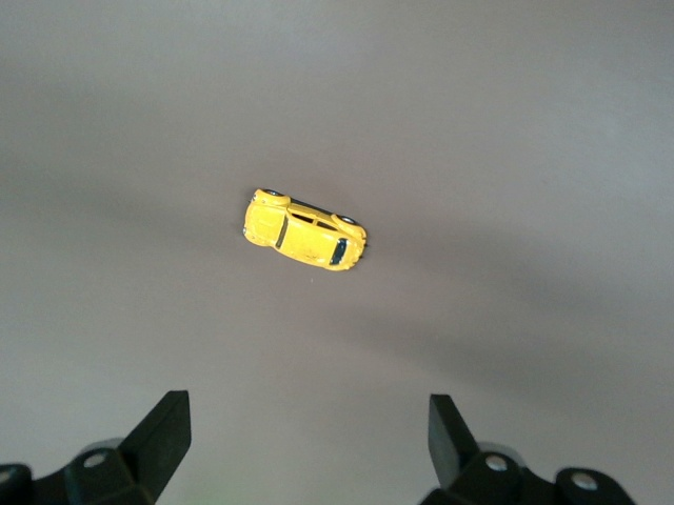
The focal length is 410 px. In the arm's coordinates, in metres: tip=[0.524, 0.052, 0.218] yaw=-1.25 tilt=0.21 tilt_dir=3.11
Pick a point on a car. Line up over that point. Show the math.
Car: pixel (305, 229)
Going straight down, the gripper lands at: (340, 254)
Offset right in the picture ~ -0.028 m
Offset up in the picture ~ 0.022 m
Picture right, in the arm's axes = (cos(yaw), sin(yaw)) = (cos(-1.25), sin(-1.25)) = (0.315, -0.949)
Picture up, in the arm's axes = (-sin(yaw), cos(yaw)) = (0.949, 0.315)
Move = offset right * picture right + offset up * picture up = -0.028 * (0.315, -0.949) + 0.022 * (0.949, 0.315) = (0.012, 0.034) m
New position = tip + move = (0.524, 0.052) + (0.012, 0.034) = (0.536, 0.086) m
Length of the move = sqrt(0.012**2 + 0.034**2) = 0.036 m
Lined up already (within 0.02 m)? 0.036 >= 0.02, so no
